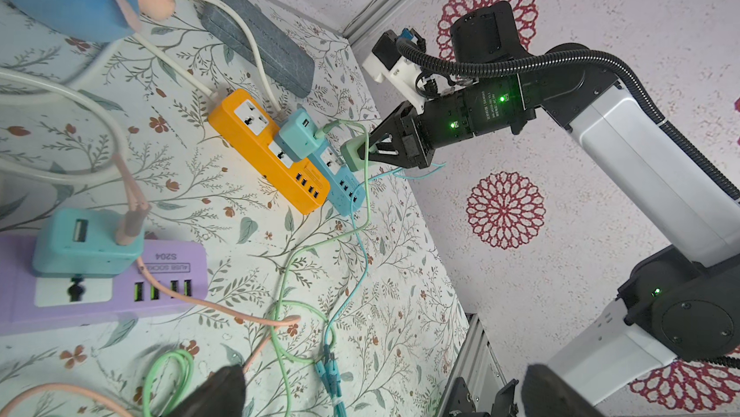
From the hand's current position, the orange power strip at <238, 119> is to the left.
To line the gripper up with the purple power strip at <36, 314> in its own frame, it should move 20 cm to the left and 4 cm down.
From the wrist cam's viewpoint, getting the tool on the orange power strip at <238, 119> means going up.
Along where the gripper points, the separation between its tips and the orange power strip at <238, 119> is 27 cm.
